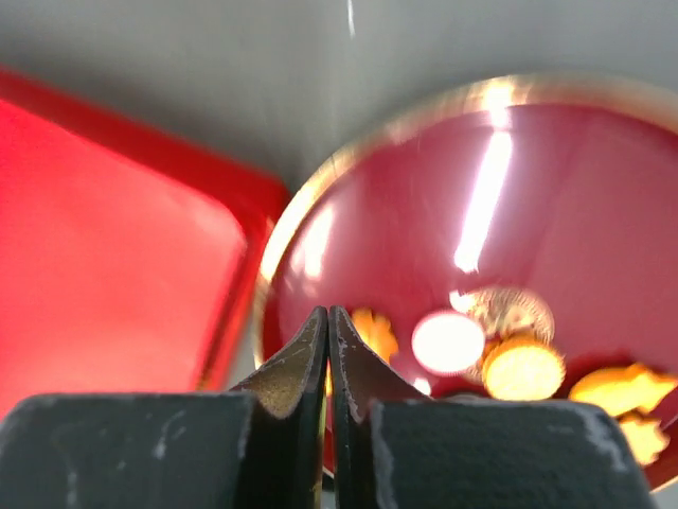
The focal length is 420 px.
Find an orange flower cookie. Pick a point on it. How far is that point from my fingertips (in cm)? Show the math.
Where the fingertips would meet: pixel (328, 314), depth ≈ 14.9 cm
Orange flower cookie: pixel (523, 370), depth ≈ 25.8 cm
Ahead = object depth - fingertip depth = 25.8 - 14.9 = 10.9 cm
Right of the fingertips ≈ 11.9 cm
Down from the fingertips ≈ 5.0 cm
Straight-line distance = sqrt(ahead^2 + right^2 + down^2) = sqrt(10.9^2 + 11.9^2 + 5.0^2) = 16.9 cm
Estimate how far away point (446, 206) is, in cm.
23.4
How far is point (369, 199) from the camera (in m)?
0.237
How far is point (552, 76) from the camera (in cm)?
20.8
